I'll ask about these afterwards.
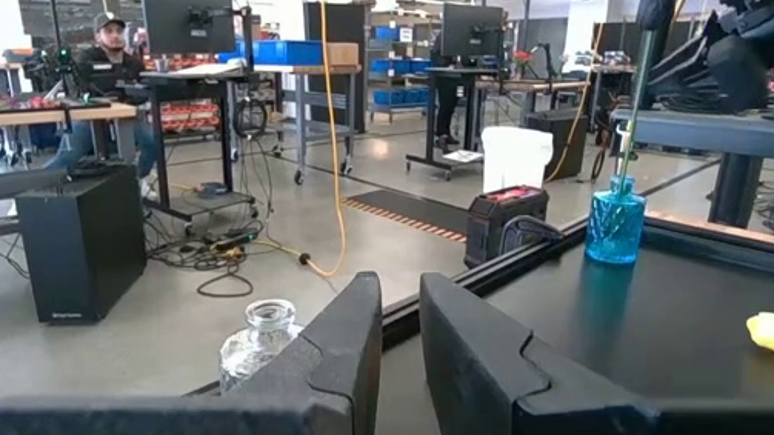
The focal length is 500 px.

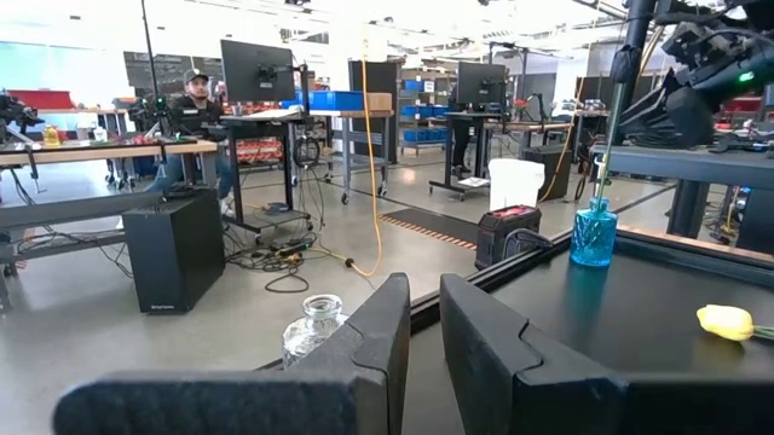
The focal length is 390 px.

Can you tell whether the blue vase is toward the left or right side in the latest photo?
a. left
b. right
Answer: b.
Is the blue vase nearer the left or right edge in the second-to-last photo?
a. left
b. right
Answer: b.
